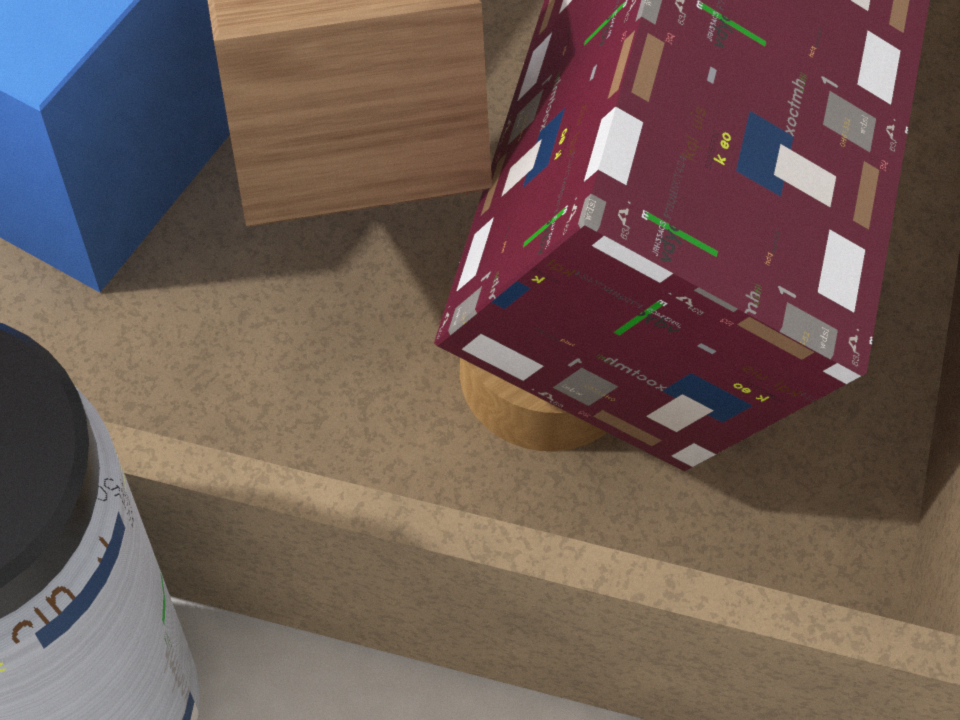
Does the spot at pixel (175,4) sit beyond the 30 in mark from the camera?
[1] No [2] Yes

[1]

From the camera, how far is the spot at pixel (886,313)?
[1] 19.1 in [2] 9.9 in [3] 37.0 in [4] 71.6 in

[1]

What is the direct line distance between the spot at pixel (903,181) and the spot at pixel (656,251)?
[1] 25.3 in [2] 13.1 in [3] 6.8 in

[3]

How far is the spot at pixel (863,476) to the spot at pixel (175,4)?
[1] 8.6 in [2] 6.0 in [3] 4.2 in

[1]

Which one is deeper in the image, the spot at pixel (863,476) or the spot at pixel (656,251)?
[1] the spot at pixel (656,251) [2] the spot at pixel (863,476)

[2]

